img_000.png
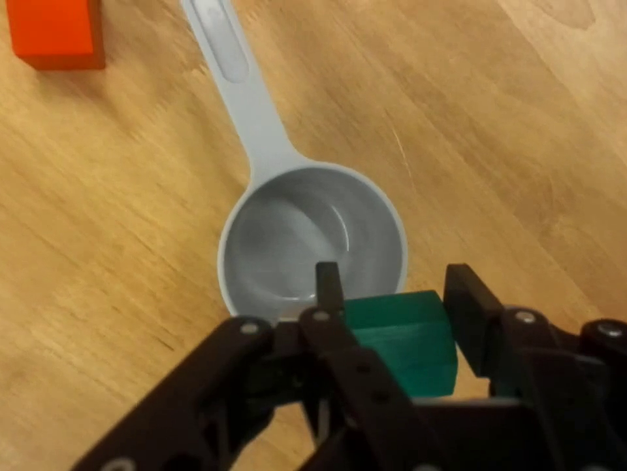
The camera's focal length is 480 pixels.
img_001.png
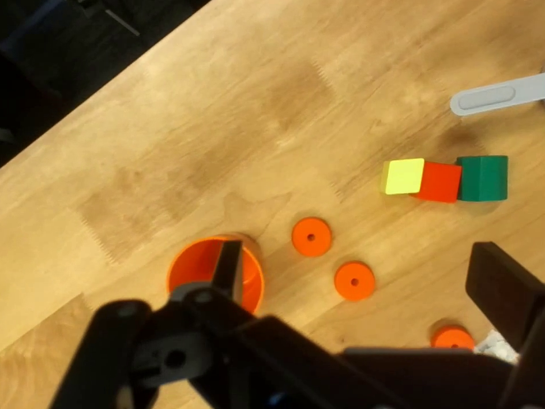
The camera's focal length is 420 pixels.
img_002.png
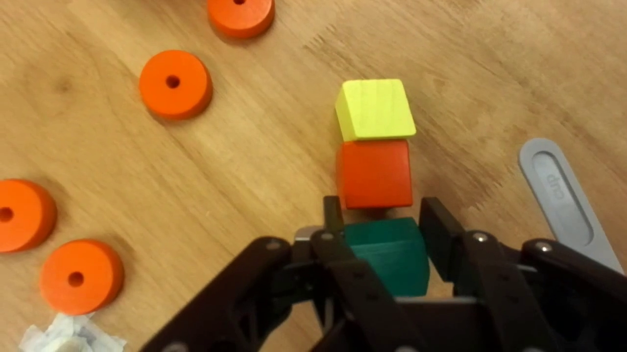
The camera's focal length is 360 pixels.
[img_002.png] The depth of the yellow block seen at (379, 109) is one hundred sixty-nine millimetres.
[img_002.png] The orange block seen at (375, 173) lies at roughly one hundred seventy-one millimetres from the camera.
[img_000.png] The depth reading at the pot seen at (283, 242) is two hundred sixty-three millimetres.
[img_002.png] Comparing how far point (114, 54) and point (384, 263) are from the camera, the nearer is point (384, 263).
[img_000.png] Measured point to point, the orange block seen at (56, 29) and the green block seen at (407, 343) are one hundred ninety-one millimetres apart.
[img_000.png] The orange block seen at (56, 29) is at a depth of two hundred one millimetres.
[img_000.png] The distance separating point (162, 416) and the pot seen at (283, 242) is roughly one hundred seventy-seven millimetres.
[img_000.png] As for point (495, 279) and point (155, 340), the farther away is point (495, 279).
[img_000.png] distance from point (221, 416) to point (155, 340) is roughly one hundred seventy-two millimetres
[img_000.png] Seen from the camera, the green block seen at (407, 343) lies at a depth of one hundred fifty-six millimetres.
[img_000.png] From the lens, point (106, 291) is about two hundred forty-six millimetres away.
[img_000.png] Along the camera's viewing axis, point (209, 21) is one hundred ninety millimetres out.
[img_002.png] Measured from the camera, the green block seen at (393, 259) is one hundred fifty-eight millimetres away.
